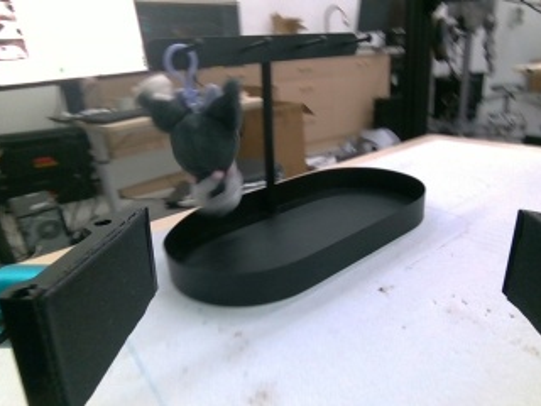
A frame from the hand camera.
Tell me the distance from the viewpoint to the black oval tray at (374, 229). Report lengths in millimeters.
Answer:
approximately 326 millimetres
Tell me the distance from the viewpoint to the crossbar at (273, 46). Report lengths in millimeters.
Answer:
approximately 341 millimetres
Tell me the distance from the viewpoint to the small grey plush keychain at (203, 141). Report lengths in millimeters.
Answer:
approximately 334 millimetres
Tell me the distance from the viewpoint to the point at (506, 195). Report lengths in millimeters.
Answer:
approximately 466 millimetres
Tell me the distance from the viewpoint to the point at (132, 66). Report lengths in millimeters.
Answer:
approximately 1626 millimetres
Tell me the distance from the viewpoint to the point at (117, 29). Report lengths in millimeters.
Answer:
approximately 1561 millimetres
Guess how far the point at (338, 181) is from the lens. Report lengths in millimeters.
Answer:
approximately 488 millimetres
Ranking the point at (459, 75) and the point at (105, 26) by distance from the camera, which comes out farther?
Answer:
the point at (459, 75)
